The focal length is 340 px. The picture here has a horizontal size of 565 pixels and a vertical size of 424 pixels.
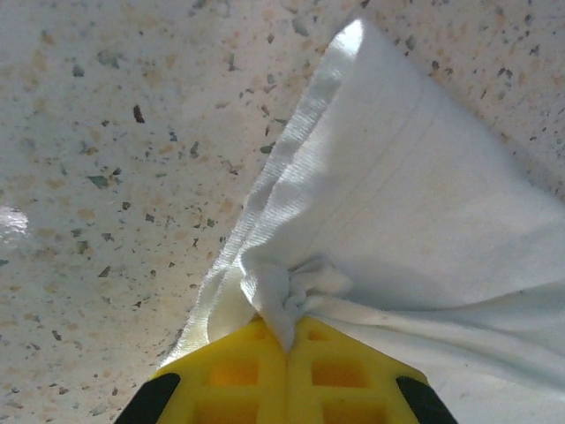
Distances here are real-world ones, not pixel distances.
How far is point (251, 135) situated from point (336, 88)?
2.2cm

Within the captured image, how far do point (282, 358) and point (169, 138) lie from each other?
0.166 feet

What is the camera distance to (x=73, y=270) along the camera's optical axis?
76mm

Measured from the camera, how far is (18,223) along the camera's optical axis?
2.66 inches

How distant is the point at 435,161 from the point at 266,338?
0.06 metres

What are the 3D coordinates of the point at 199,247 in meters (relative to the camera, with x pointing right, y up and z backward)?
(-0.020, -0.009, -0.084)

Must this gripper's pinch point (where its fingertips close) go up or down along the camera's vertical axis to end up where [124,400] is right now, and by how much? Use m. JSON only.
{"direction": "down", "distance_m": 0.019}

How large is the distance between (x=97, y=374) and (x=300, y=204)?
0.07 meters

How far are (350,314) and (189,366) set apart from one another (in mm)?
55

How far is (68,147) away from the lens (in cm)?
6.5

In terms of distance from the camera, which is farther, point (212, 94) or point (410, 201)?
point (410, 201)

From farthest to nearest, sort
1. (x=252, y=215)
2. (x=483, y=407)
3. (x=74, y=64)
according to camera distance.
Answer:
(x=483, y=407)
(x=252, y=215)
(x=74, y=64)

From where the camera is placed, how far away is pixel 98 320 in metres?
0.08

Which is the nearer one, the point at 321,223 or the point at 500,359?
the point at 321,223

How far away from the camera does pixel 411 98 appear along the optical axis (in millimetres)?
83

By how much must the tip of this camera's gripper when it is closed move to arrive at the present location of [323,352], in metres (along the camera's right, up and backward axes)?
(0.007, 0.005, 0.021)

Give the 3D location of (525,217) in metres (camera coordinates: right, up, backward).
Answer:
(0.082, -0.002, -0.115)

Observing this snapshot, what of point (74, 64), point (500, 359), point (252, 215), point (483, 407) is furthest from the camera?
point (483, 407)

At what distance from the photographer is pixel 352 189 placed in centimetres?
8.9

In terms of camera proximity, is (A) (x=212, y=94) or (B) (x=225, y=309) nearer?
(A) (x=212, y=94)

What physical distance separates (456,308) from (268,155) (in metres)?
0.10

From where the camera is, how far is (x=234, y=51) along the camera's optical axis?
0.07 metres

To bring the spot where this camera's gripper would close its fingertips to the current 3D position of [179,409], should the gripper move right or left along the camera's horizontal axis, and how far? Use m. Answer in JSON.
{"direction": "left", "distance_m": 0.018}

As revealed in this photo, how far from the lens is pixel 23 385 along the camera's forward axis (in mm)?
84

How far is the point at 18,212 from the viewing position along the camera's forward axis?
0.220 ft

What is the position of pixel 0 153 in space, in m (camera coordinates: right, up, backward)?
(-0.051, 0.011, -0.062)

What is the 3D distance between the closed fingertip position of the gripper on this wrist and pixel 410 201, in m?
0.05
